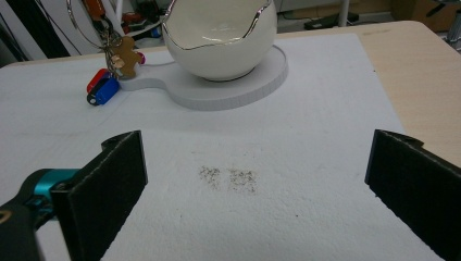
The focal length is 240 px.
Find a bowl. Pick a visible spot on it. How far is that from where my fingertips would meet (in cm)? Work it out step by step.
Where the fingertips would meet: pixel (248, 148), depth ≈ 11.2 cm
Bowl: pixel (220, 32), depth ≈ 32.4 cm
Ahead = object depth - fingertip depth = 32.4 - 11.2 = 21.2 cm
Right of the fingertips ≈ -2.2 cm
Down from the fingertips ≈ -14.4 cm
Straight-line distance = √(ahead² + right² + down²) = √(21.2² + (-2.2)² + (-14.4)²) = 25.7 cm
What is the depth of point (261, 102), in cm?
26.9
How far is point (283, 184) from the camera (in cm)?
18.3
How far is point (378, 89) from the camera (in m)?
0.250
